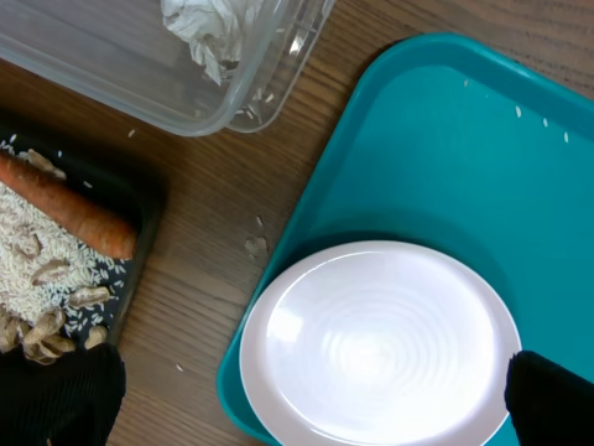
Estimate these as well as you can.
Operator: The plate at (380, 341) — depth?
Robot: 11 inches
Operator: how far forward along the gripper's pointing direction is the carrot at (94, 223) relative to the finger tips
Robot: 6 inches
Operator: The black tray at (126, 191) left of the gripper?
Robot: yes
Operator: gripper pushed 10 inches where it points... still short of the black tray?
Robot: no
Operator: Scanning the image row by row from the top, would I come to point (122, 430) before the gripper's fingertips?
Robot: no
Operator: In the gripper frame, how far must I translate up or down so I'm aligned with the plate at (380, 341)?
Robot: 5 inches down
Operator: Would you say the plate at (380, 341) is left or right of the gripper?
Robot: right
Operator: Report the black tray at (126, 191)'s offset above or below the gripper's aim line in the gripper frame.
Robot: 1 inch down
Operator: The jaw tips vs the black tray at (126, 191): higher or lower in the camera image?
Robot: lower
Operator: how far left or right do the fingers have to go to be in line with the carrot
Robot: 5 inches left
